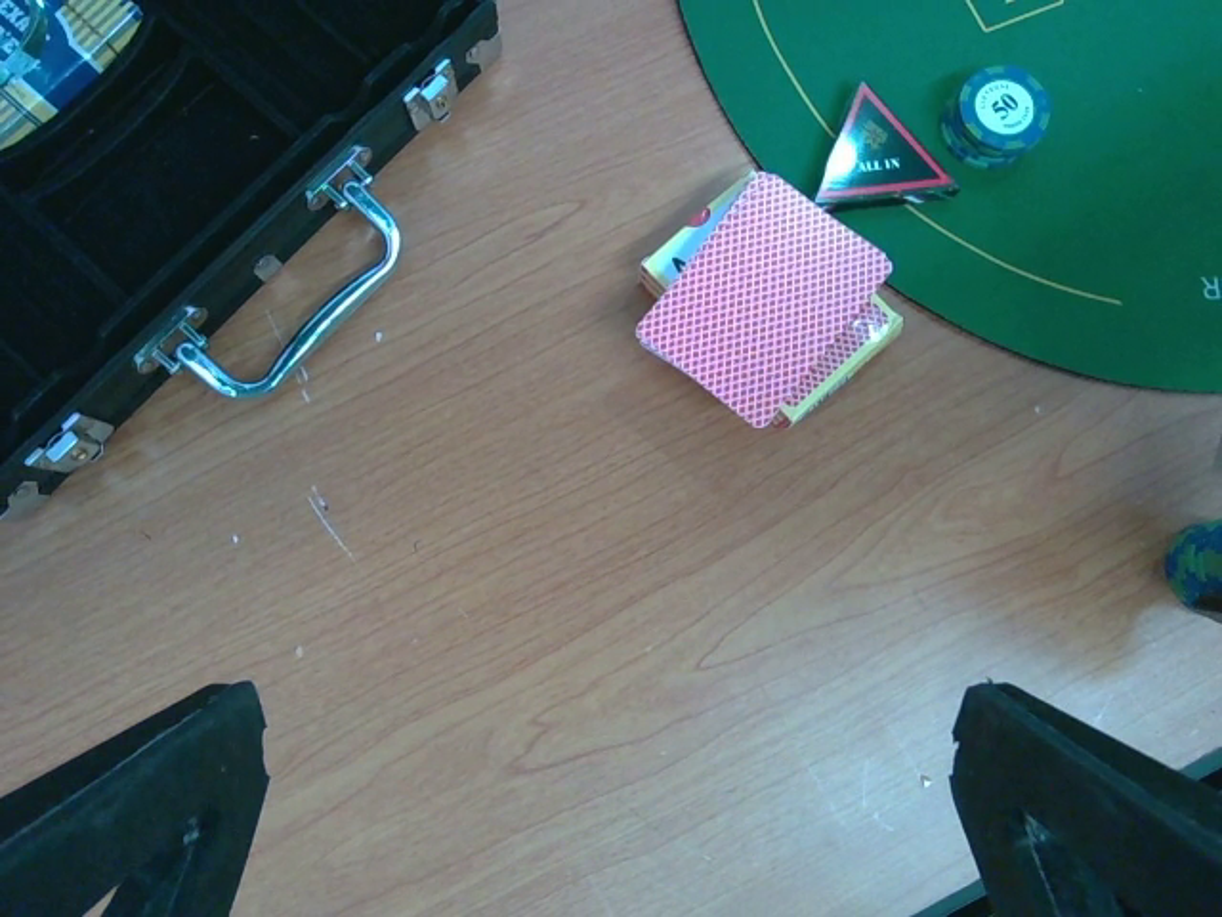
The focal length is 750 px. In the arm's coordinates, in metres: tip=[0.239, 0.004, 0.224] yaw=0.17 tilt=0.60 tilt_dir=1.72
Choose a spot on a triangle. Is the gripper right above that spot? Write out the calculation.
Triangle: at (875, 163)
Where the gripper would land: (603, 633)
Error right in the picture ≈ 0.121 m
Error up in the picture ≈ 0.201 m
Picture right, in the arm's axes = (cos(yaw), sin(yaw)) = (cos(0.17), sin(0.17)) = (0.986, 0.169)
Picture up, in the arm's axes = (-sin(yaw), cos(yaw)) = (-0.169, 0.986)
Move = error right × picture right + error up × picture up = 0.121 × (0.986, 0.169) + 0.201 × (-0.169, 0.986) = (0.085, 0.219) m
Goal = tip + move = (0.239, 0.004) + (0.085, 0.219) = (0.324, 0.223) m
Distance to move = √(0.085² + 0.219²) = 0.235 m
Lined up (within 0.02 m)? 0.235 ≥ 0.02, so no
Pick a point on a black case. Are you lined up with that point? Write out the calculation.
Black case: at (243, 119)
Where the gripper would land: (603, 633)
Error right in the picture ≈ -0.158 m
Error up in the picture ≈ 0.222 m
Picture right, in the arm's axes = (cos(yaw), sin(yaw)) = (cos(0.17), sin(0.17)) = (0.986, 0.169)
Picture up, in the arm's axes = (-sin(yaw), cos(yaw)) = (-0.169, 0.986)
Move = error right × picture right + error up × picture up = -0.158 × (0.986, 0.169) + 0.222 × (-0.169, 0.986) = (-0.193, 0.192) m
Goal = tip + move = (0.239, 0.004) + (-0.193, 0.192) = (0.046, 0.196) m
Distance to move = √((-0.193)² + 0.192²) = 0.272 m
Lined up (within 0.02 m)? 0.272 ≥ 0.02, so no
